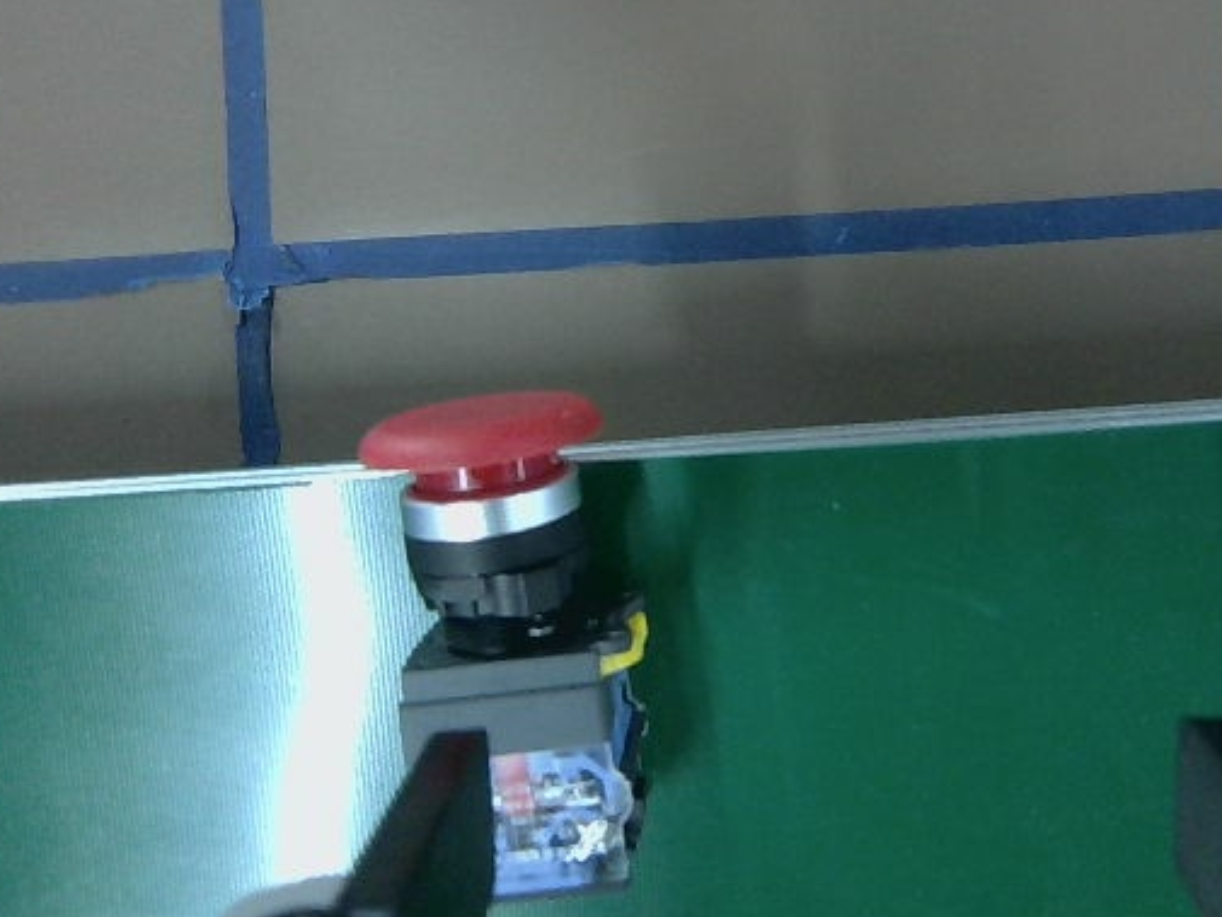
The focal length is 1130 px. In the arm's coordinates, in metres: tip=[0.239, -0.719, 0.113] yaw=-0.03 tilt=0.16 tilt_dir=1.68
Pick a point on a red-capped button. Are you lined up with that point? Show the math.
Red-capped button: at (492, 443)
Where the gripper would land: (814, 666)
Gap right in the image ≈ -0.054 m
Gap up in the image ≈ 0.042 m
Image right, in the arm's axes = (cos(yaw), sin(yaw)) = (cos(-0.03), sin(-0.03)) = (1.000, -0.030)
Image up, in the arm's axes = (-sin(yaw), cos(yaw)) = (0.030, 1.000)
Move = gap right × image right + gap up × image up = -0.054 × (1.000, -0.030) + 0.042 × (0.030, 1.000) = (-0.053, 0.044) m
Target = tip + move = (0.239, -0.719) + (-0.053, 0.044) = (0.186, -0.675) m
Length of the move = √((-0.053)² + 0.044²) = 0.069 m
Lined up (within 0.02 m)? 0.069 ≥ 0.02, so no
